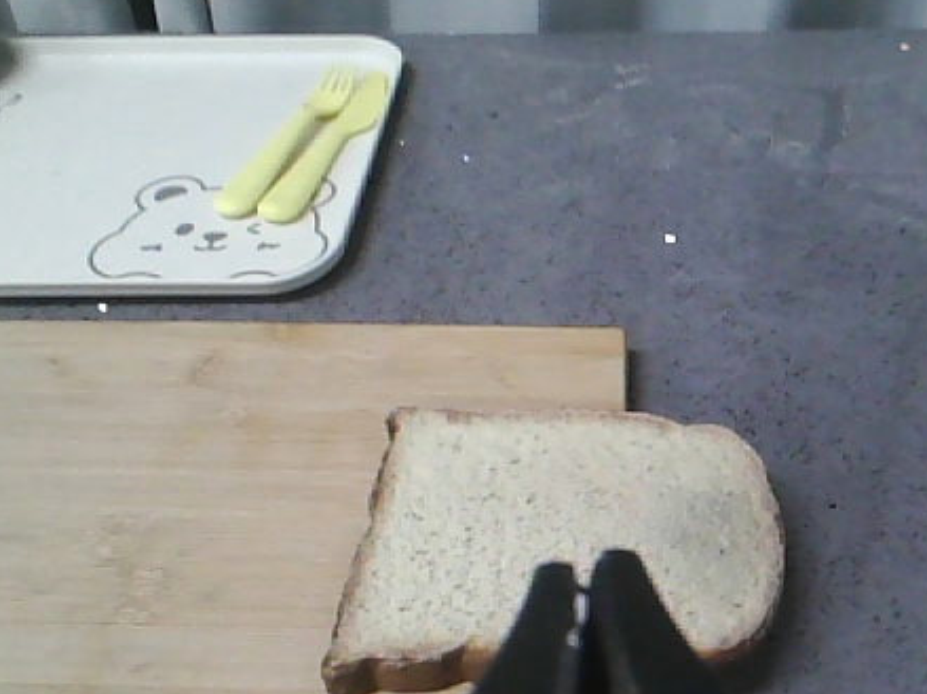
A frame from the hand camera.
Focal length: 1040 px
[request] Where does the wooden board seen at x=142, y=492 sit laterally compared with the fingertips?
[reply] Left by 6 inches.
[request] Which way is the bread seen at x=484, y=496, left or right of the gripper jaws?
[reply] Left.
